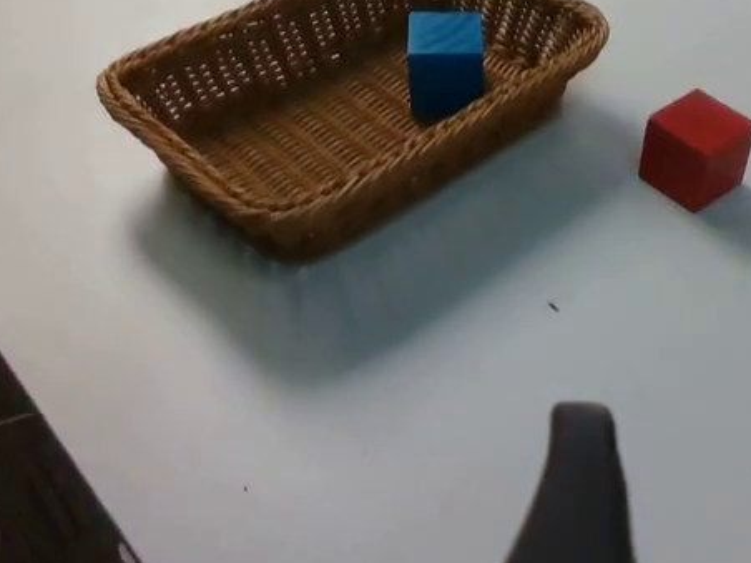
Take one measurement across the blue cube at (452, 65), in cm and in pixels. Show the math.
Actual size ~ 4.9 cm
Opposite edges: (407, 67), (482, 64)
Apparent size = sqrt((482 - 407)**2 + (67 - 64)**2) = 75 px
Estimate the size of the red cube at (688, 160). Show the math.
Actual size ~ 6.7 cm
Opposite edges: (668, 195), (722, 104)
Apparent size = sqrt((722 - 668)**2 + (195 - 104)**2) = 106 px
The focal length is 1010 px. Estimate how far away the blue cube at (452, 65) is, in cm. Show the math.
Distance = focal length * actual size / apparent size = 1010 * 4.9 / 75 = 66.0 cm
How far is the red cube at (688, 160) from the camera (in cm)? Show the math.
Distance = focal length * actual size / apparent size = 1010 * 6.7 / 106 = 63.8 cm
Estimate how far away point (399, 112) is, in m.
0.699
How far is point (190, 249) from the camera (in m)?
0.605
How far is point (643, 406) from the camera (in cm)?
52.9
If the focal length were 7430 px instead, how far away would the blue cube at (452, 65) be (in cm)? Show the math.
Distance = focal length * actual size / apparent size = 7430 * 4.9 / 75 = 485.4 cm
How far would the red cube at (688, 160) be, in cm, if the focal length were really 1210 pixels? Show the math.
Distance = focal length * actual size / apparent size = 1210 * 6.7 / 106 = 76.5 cm
